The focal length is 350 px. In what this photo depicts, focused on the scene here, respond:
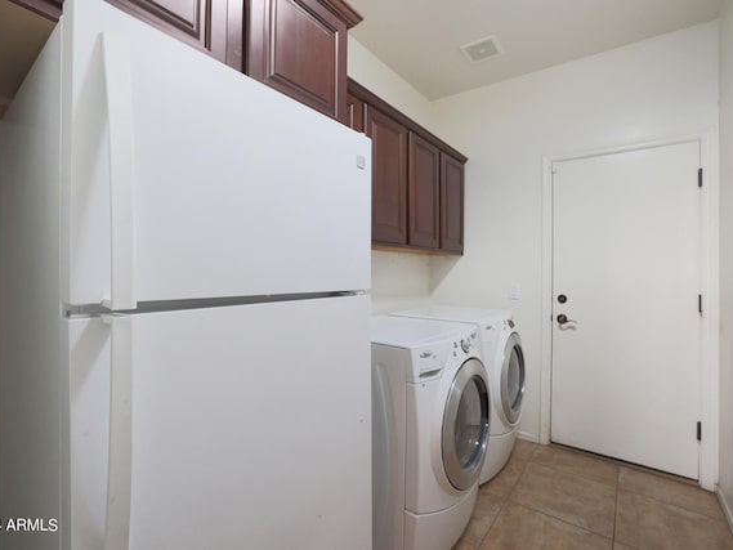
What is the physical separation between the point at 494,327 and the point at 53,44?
214cm

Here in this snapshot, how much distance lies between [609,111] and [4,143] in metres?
3.14

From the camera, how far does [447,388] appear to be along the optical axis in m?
1.47

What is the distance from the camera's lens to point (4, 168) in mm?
1090

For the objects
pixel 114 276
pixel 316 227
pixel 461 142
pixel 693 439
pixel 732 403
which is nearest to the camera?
pixel 114 276

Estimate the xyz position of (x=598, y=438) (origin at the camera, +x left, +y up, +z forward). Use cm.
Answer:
(-161, -113, 240)

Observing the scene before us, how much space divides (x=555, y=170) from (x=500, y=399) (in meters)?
1.71

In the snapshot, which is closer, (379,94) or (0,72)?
(0,72)

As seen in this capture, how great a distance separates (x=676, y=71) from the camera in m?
2.16

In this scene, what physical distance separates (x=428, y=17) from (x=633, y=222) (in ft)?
6.08

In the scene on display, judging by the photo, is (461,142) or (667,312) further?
(461,142)

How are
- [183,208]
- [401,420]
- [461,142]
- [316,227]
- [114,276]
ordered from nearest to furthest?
[114,276] → [183,208] → [316,227] → [401,420] → [461,142]

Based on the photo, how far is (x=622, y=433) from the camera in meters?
2.32

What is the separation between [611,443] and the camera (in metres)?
2.35

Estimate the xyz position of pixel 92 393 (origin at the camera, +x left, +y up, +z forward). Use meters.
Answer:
(0.43, -0.18, 0.57)

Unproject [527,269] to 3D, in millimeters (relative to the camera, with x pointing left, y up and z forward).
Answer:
(-1246, 41, 2689)

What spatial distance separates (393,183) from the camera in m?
2.11

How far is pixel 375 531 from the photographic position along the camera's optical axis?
1.48m

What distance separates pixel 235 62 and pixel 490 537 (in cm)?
222

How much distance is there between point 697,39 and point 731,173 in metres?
0.95

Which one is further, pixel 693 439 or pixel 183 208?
pixel 693 439

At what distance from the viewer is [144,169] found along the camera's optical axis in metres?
0.60

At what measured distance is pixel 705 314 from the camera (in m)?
2.06
